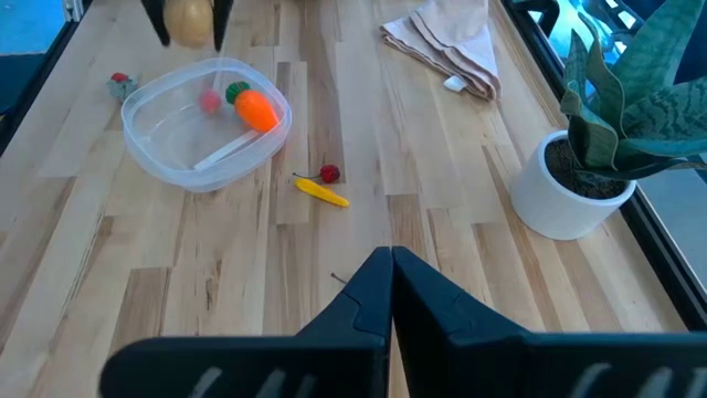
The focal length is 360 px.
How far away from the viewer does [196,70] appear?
50.4 centimetres

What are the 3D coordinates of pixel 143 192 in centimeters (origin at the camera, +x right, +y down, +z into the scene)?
(-23.7, -0.8, 39.0)

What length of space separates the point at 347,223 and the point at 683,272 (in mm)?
344

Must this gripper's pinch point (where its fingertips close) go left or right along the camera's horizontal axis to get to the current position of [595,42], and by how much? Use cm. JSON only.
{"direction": "right", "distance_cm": 15.1}

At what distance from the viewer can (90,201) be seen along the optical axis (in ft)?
1.25

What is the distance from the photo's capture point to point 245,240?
0.37 m

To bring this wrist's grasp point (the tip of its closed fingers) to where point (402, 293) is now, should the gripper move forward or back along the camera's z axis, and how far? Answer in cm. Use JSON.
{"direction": "back", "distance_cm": 2.4}

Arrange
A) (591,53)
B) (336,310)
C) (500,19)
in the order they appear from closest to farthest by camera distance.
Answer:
(336,310) → (591,53) → (500,19)

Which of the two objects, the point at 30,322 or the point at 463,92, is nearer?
the point at 30,322

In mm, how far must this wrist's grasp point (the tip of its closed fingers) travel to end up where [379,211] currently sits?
285

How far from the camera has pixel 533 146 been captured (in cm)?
46.0

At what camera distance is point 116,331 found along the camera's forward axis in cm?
31.2

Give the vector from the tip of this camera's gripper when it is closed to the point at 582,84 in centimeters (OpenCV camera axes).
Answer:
(15.3, -10.4, 15.4)

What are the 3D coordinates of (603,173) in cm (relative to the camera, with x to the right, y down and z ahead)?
(21.0, -2.4, 30.9)

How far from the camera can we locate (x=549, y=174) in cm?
34.1

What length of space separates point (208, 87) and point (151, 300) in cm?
29.1

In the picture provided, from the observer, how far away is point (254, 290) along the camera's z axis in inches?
13.34

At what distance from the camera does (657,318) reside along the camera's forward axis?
0.34 meters

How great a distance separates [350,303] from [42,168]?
487 millimetres

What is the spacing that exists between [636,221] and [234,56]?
22.03 inches

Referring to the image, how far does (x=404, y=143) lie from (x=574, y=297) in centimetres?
24.9

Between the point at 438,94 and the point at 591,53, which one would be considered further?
the point at 438,94

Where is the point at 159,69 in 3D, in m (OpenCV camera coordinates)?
(-0.283, -0.185, 0.504)

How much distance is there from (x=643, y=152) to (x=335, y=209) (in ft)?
0.89

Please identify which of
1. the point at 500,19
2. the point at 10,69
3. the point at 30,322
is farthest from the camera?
the point at 500,19

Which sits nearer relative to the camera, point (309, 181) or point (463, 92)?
point (309, 181)

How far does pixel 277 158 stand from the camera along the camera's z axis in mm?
427
